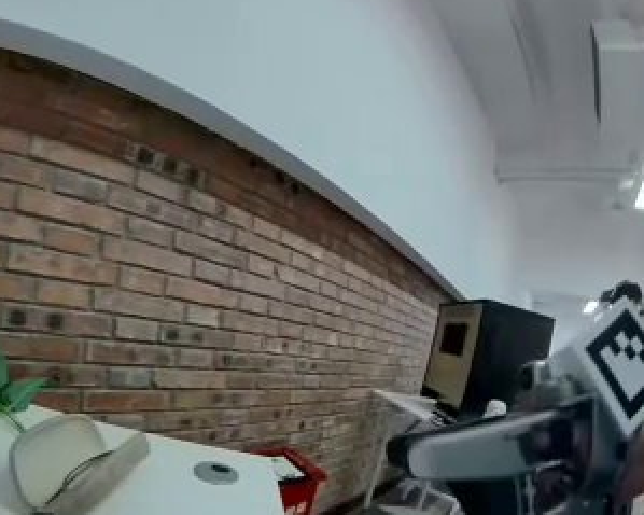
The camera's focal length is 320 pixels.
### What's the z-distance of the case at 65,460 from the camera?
Its depth is about 22.4 centimetres.

